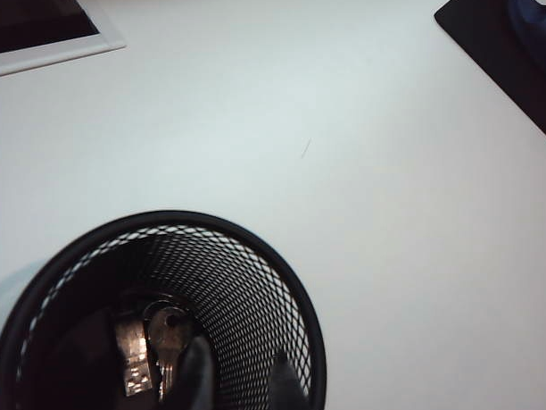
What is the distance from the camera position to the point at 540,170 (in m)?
0.446

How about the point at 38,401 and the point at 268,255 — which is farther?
the point at 38,401

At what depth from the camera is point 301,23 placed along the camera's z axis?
1.219 ft

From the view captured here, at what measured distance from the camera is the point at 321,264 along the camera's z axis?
0.267m

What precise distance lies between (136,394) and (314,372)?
0.098m

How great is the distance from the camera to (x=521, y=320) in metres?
0.327

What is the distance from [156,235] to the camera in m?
0.134

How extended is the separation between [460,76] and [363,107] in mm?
178

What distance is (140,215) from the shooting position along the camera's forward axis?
126 mm

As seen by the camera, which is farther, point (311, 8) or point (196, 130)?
point (311, 8)

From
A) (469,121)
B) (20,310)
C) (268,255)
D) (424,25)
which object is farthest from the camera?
(424,25)

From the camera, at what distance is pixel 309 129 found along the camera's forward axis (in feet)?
1.039

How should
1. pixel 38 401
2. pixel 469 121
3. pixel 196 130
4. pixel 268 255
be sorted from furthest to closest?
pixel 469 121, pixel 196 130, pixel 38 401, pixel 268 255

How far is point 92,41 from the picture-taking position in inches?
10.42

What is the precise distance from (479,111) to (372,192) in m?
0.217

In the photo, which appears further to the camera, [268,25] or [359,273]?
[268,25]

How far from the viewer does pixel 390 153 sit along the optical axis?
1.139ft

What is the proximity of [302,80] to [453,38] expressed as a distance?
268 millimetres

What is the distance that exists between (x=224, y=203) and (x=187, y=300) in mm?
73

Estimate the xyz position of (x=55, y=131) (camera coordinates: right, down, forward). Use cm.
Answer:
(-12.1, -4.1, 22.8)

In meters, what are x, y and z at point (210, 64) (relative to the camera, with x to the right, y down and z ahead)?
(-0.046, -0.104, 0.301)

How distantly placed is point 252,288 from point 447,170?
284 mm

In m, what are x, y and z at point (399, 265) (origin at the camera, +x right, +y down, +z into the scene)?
(0.092, 0.044, 0.296)
